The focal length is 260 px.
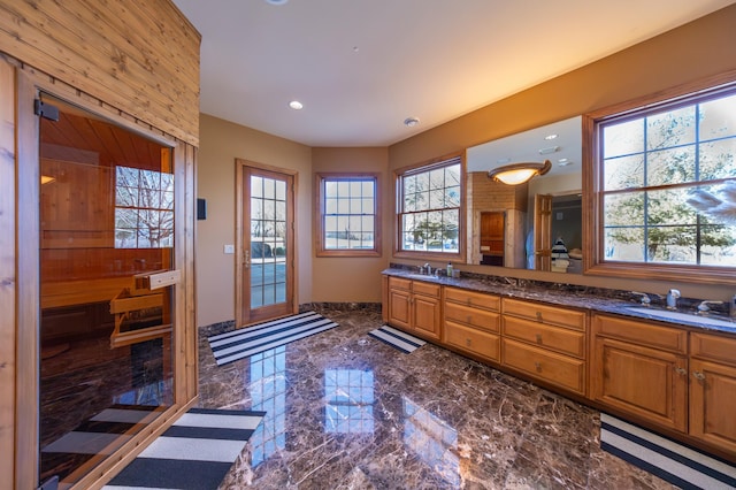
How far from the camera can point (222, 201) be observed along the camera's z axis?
3678 mm

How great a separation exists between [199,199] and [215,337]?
1.86 metres

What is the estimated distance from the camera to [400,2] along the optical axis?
182 centimetres

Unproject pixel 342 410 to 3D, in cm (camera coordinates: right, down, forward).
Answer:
(-21, 133, 207)

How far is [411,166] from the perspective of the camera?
423 cm

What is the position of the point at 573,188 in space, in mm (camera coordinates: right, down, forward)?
(2037, -565, 2561)

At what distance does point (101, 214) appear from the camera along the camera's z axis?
6.34 feet

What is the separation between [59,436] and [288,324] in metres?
2.67

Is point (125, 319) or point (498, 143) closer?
point (125, 319)

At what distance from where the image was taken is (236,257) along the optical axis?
12.5ft

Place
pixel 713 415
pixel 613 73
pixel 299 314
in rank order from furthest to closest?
pixel 299 314 > pixel 613 73 > pixel 713 415

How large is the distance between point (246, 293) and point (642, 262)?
4.61 m

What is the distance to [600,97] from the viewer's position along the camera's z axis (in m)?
2.38

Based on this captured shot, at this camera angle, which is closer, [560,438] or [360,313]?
[560,438]

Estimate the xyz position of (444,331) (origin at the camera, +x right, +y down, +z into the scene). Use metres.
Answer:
(0.93, 1.06, 3.15)

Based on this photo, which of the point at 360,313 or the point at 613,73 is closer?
the point at 613,73

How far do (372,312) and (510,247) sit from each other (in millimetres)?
2598

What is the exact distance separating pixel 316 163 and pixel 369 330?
303 cm

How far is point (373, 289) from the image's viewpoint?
475 cm

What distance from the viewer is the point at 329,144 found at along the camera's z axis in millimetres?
4574

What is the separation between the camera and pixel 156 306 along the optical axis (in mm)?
1994

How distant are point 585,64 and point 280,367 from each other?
4.25 meters

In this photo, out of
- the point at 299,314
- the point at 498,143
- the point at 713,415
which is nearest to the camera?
the point at 713,415
